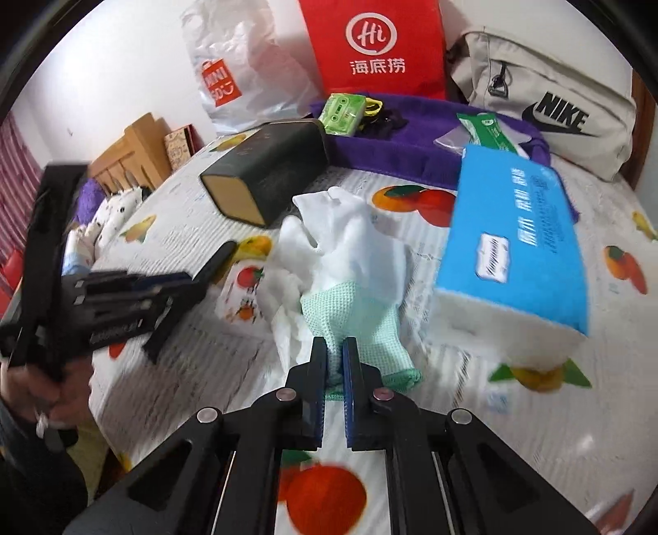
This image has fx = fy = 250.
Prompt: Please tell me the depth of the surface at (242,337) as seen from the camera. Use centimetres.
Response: 16.7 cm

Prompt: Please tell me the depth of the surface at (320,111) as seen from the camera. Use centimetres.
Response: 33.4 cm

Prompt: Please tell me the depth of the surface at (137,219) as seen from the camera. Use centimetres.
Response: 32.9 cm

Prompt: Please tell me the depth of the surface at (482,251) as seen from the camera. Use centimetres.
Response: 10.4 cm

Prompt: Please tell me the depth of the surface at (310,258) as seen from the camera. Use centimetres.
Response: 16.2 cm

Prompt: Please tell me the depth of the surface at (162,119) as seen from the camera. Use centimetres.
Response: 65.0 cm

